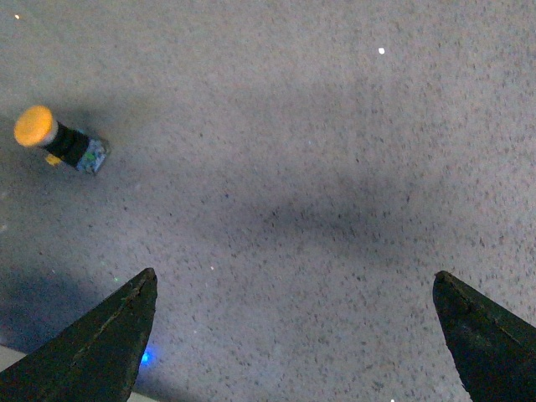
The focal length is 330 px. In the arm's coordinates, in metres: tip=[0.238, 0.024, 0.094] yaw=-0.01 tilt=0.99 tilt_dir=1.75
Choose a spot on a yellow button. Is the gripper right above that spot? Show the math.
Yellow button: at (33, 126)
Where the gripper would land: (336, 327)
Gap right in the image ≈ -0.239 m
Gap up in the image ≈ 0.157 m
Image right, in the arm's axes = (cos(yaw), sin(yaw)) = (cos(-0.01), sin(-0.01)) = (1.000, -0.010)
Image up, in the arm's axes = (-sin(yaw), cos(yaw)) = (0.010, 1.000)
Move = gap right · image right + gap up · image up = -0.239 · (1.000, -0.010) + 0.157 · (0.010, 1.000) = (-0.237, 0.159) m
Goal = tip + move = (0.238, 0.024) + (-0.237, 0.159) = (0.001, 0.183) m
Distance to move = √((-0.237)² + 0.159²) = 0.285 m
Lined up (within 0.02 m)? 0.285 ≥ 0.02, so no
